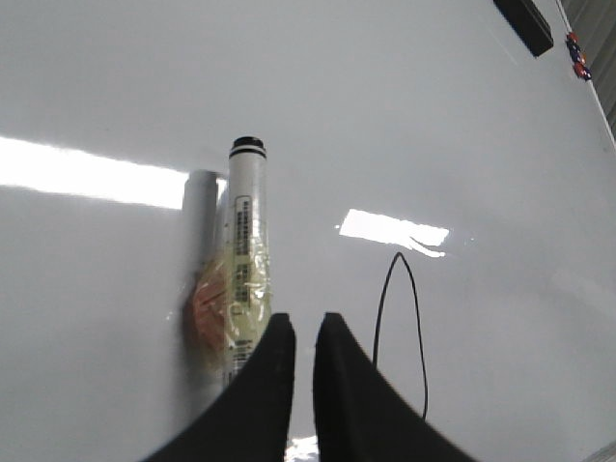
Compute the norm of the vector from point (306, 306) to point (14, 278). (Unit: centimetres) ~12.5cm.
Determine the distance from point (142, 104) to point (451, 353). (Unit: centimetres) ~22.5cm.
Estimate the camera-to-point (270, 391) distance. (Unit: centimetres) ~7.9cm.
